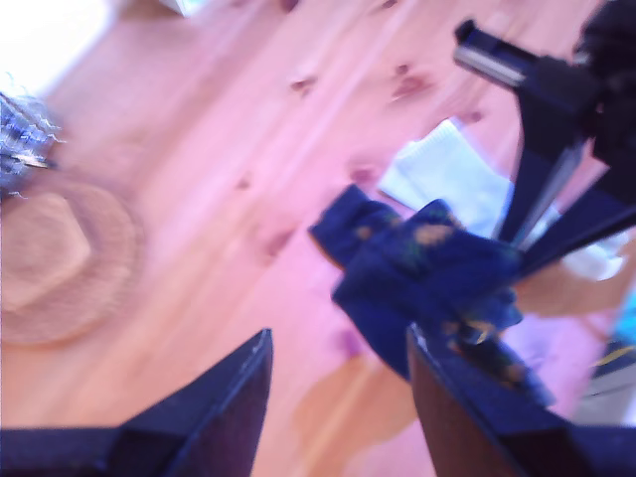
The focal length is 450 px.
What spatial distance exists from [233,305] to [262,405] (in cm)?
36.2

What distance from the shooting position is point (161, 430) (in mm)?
78

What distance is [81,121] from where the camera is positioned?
0.563 meters

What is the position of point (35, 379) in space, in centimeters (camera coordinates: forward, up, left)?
(45.6, -13.7, 29.3)

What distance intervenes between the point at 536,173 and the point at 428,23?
433mm

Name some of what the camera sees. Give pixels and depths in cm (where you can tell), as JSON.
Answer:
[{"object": "light blue sock", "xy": [447, 169], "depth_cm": 48.4}, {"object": "navy sock", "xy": [427, 268]}]

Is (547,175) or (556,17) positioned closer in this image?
(547,175)

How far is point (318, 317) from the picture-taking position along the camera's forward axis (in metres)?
0.462

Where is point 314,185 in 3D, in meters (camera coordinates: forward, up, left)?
(0.514, 0.067, 0.012)

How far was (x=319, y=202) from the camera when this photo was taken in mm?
507

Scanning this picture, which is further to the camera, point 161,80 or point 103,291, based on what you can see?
point 161,80

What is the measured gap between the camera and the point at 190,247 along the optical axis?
49.7 cm

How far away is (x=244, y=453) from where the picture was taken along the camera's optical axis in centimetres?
10.5

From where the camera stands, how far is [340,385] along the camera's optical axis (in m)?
0.438

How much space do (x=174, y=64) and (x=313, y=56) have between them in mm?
181

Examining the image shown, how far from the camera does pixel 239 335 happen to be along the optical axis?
1.509ft

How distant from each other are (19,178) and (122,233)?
139 mm

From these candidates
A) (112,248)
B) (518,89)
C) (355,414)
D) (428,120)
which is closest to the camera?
(518,89)
